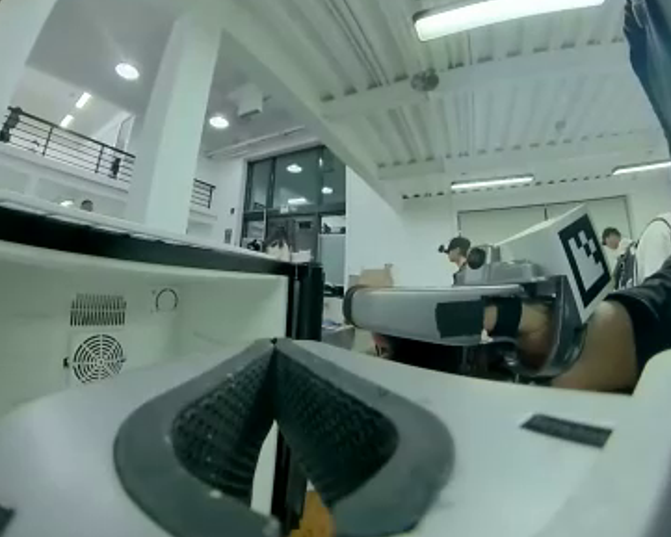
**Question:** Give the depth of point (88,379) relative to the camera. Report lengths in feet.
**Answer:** 1.0

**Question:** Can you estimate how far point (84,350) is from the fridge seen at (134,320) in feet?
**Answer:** 0.3

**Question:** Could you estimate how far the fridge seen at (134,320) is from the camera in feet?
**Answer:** 1.3

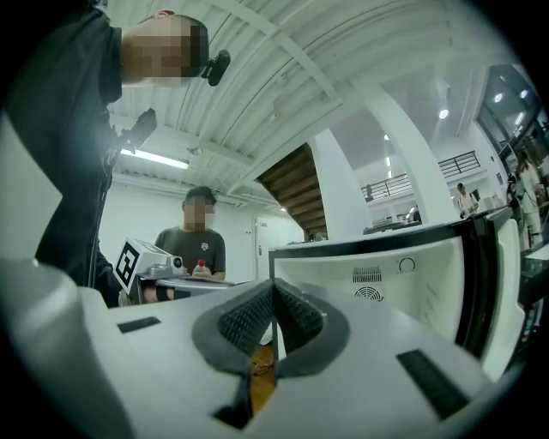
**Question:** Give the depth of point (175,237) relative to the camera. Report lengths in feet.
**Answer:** 2.3

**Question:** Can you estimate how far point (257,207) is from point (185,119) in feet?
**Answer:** 10.2

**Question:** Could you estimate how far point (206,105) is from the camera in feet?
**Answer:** 4.0

